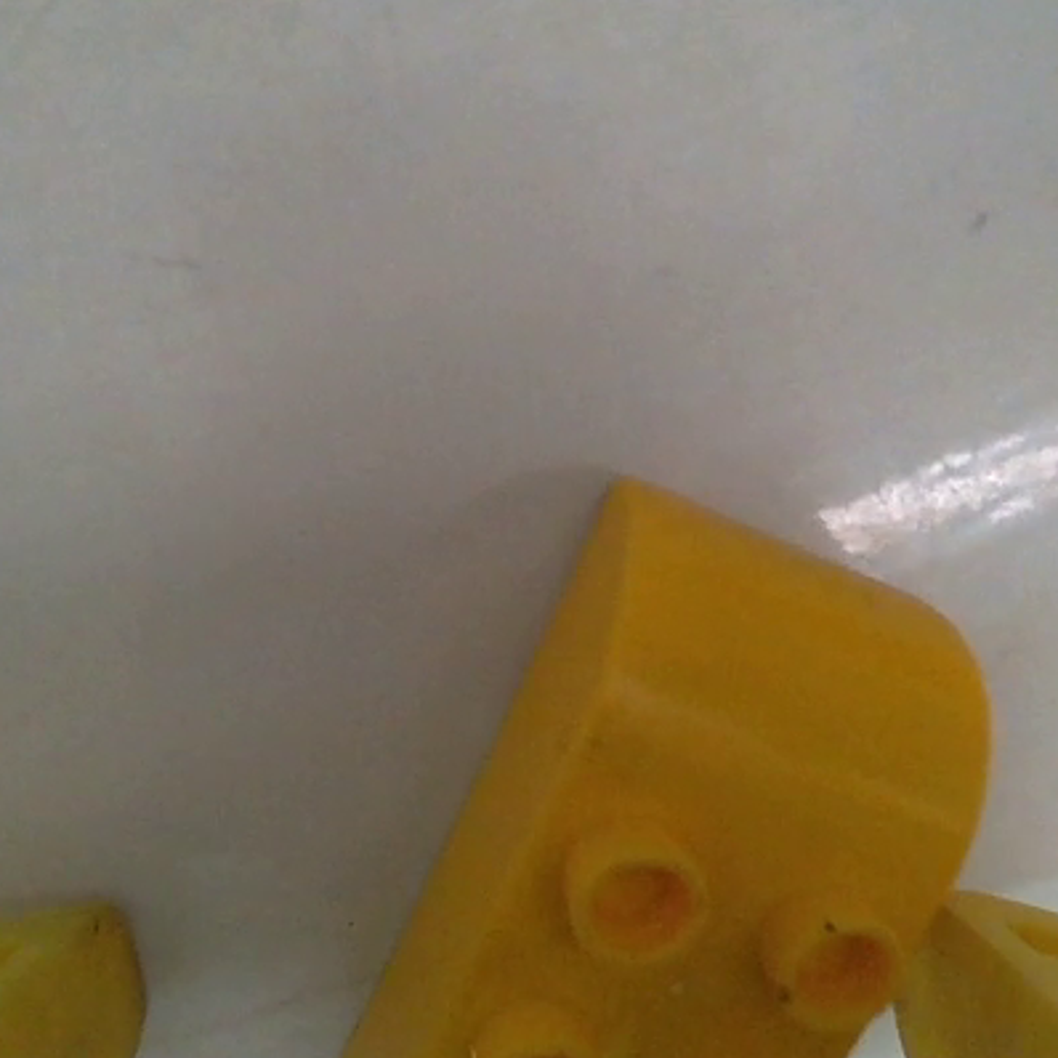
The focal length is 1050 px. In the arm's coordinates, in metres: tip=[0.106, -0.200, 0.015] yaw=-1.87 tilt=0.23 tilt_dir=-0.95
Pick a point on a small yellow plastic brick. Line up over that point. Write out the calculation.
Small yellow plastic brick: at (708, 846)
Where the gripper would land: (510, 948)
Error right in the image: about 0.012 m
Error up in the image: about 0.019 m
Image right, in the arm's axes = (cos(yaw), sin(yaw)) = (cos(-1.87), sin(-1.87)) = (-0.295, -0.956)
Image up, in the arm's axes = (-sin(yaw), cos(yaw)) = (0.956, -0.295)
Move = error right * image right + error up * image up = 0.012 * (-0.295, -0.956) + 0.019 * (0.956, -0.295) = (0.015, -0.017) m
New position = tip + move = (0.106, -0.200) + (0.015, -0.017) = (0.121, -0.217) m
Length of the move = sqrt(0.015^2 + (-0.017)^2) = 0.023 m
Lined up before the move (within 0.02 m)? 0.023 >= 0.02, so no
